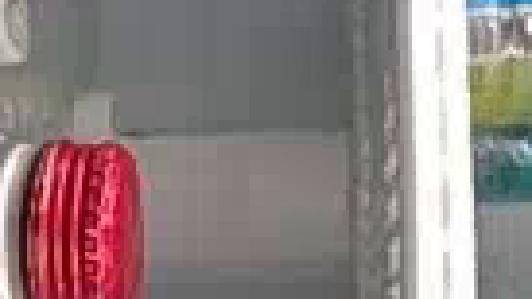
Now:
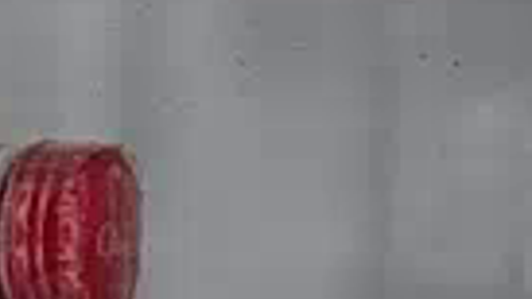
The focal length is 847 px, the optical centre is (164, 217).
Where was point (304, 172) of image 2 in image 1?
out of view
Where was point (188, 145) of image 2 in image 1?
out of view
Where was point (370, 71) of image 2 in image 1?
out of view
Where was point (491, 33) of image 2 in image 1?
out of view
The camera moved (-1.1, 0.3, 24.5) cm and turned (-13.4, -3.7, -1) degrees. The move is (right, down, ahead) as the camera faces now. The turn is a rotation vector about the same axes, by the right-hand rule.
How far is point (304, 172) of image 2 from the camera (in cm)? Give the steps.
In image 1: out of view, so can't triangulate
Depth by eye ≈ 30.2 cm
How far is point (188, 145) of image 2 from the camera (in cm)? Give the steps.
In image 1: out of view, so can't triangulate
Depth by eye ≈ 31.3 cm
